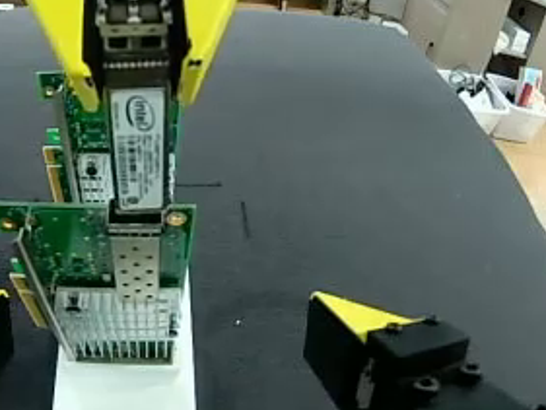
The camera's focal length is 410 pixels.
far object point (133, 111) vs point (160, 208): point (160, 208)
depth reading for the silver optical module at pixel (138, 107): 94 millimeters
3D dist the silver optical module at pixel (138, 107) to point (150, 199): 30 millimeters
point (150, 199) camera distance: 114 millimeters
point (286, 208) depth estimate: 334 millimeters
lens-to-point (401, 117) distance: 462 millimeters
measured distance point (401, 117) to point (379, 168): 106 millimeters
